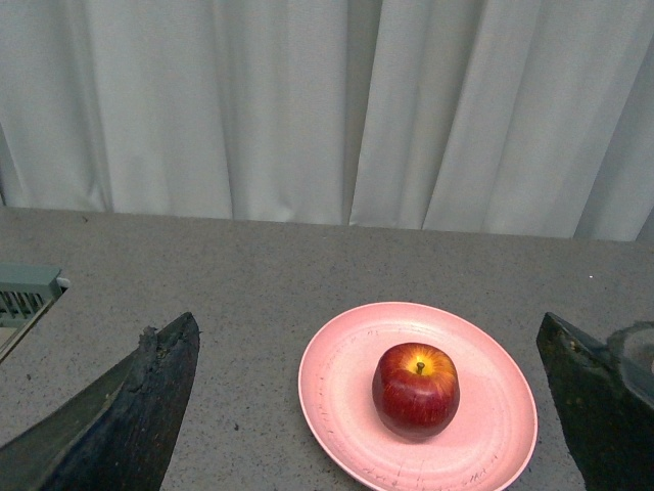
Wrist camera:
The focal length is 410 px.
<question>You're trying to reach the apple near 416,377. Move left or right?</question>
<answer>right</answer>
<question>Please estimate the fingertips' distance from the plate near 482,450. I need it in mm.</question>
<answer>about 338 millimeters</answer>
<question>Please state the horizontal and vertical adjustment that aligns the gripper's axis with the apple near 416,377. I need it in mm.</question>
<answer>66 millimeters right, then 197 millimeters down</answer>
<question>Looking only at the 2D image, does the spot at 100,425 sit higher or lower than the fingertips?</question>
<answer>lower</answer>
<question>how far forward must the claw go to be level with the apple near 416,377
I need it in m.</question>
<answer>about 0.165 meters</answer>
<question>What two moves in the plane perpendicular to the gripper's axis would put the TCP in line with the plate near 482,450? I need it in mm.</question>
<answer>132 millimeters right, then 273 millimeters down</answer>
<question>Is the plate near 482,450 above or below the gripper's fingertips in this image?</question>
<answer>below</answer>
